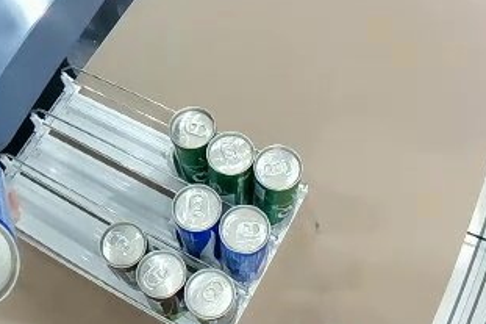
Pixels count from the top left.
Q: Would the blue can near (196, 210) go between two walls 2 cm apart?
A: No.
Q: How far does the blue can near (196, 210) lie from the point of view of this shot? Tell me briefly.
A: Depth: 57.4 cm.
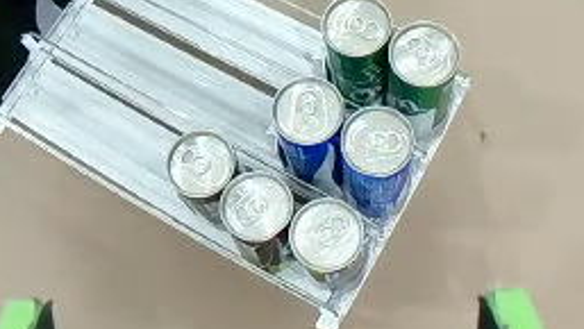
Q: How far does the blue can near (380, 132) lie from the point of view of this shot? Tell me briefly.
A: Depth: 56.1 cm.
